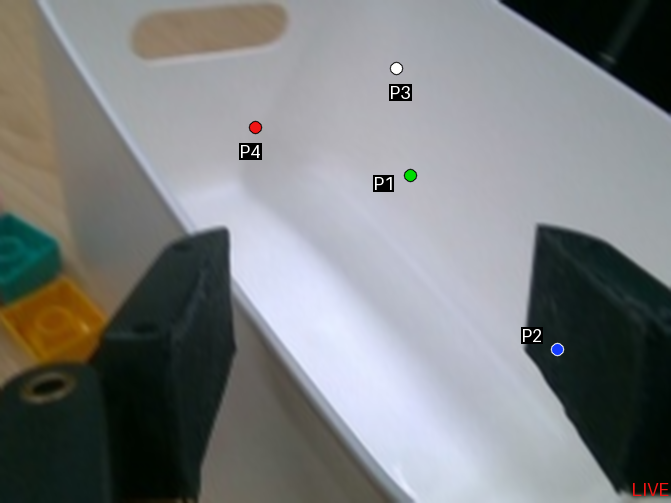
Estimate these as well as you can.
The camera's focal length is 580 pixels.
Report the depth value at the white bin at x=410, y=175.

33.4 centimetres

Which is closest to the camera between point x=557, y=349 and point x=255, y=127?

point x=557, y=349

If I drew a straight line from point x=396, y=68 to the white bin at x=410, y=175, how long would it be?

6.0 centimetres

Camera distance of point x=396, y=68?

31.5 centimetres

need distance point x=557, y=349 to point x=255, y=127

27.3 centimetres

